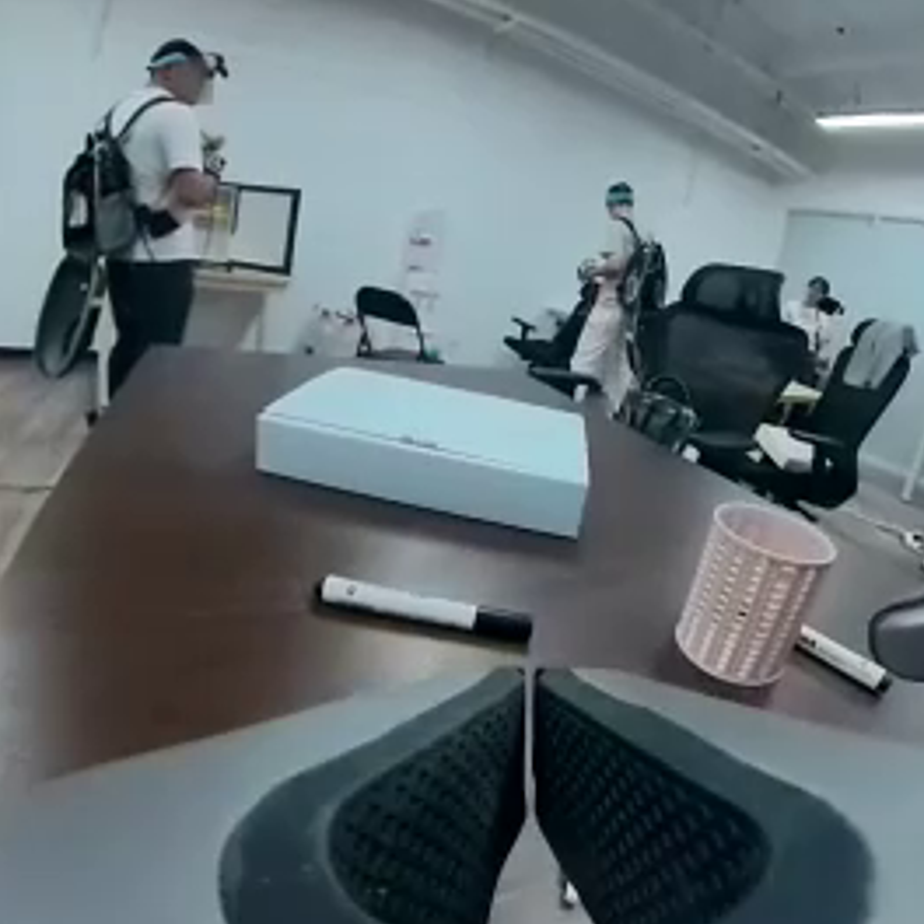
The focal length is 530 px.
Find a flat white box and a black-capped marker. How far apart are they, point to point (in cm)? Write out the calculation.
Flat white box: pixel (428, 442), depth ≈ 49.3 cm
Black-capped marker: pixel (421, 614), depth ≈ 32.6 cm
Difference across the image ≈ 10.5 cm
Depth difference = 49.3 - 32.6 = 16.7 cm
Total distance = sqrt(difference across the image^2 + depth difference^2) = sqrt(10.5^2 + 16.7^2) = 19.7 cm
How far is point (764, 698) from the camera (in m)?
0.308
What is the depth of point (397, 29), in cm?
324.9
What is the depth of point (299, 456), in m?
0.486
